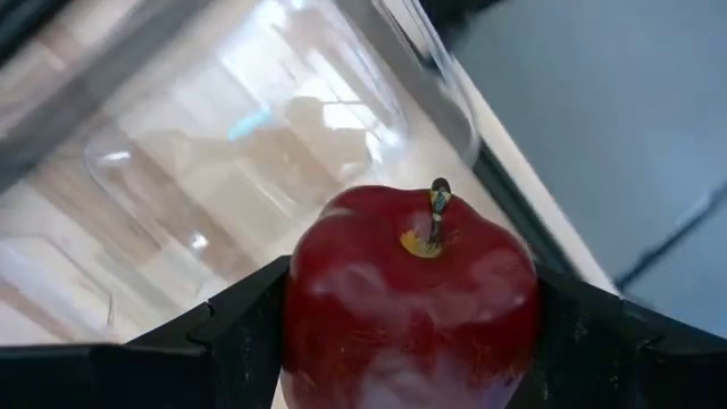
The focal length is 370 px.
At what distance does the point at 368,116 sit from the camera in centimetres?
30.4

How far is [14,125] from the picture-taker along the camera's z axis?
0.870ft

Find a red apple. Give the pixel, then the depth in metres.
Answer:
(410, 301), 0.072 metres

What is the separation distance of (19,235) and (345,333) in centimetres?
33.8

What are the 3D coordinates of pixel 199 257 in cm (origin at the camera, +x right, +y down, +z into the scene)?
(-14.2, 4.2, 30.9)

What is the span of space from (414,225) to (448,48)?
9.77 inches

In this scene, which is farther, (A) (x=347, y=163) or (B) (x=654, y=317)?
(A) (x=347, y=163)

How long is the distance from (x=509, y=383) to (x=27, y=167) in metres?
0.351

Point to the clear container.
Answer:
(227, 159)

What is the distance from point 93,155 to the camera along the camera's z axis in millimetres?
278

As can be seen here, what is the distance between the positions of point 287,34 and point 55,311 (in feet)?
0.966

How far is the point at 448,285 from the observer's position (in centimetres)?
7.5

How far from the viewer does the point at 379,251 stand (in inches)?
3.06

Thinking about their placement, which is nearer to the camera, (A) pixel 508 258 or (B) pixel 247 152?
(A) pixel 508 258

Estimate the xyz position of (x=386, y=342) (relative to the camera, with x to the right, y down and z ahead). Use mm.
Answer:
(4, 26, 72)

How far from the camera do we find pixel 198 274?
1.030 ft

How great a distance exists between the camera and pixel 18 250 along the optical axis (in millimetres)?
285

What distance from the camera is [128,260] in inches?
11.83
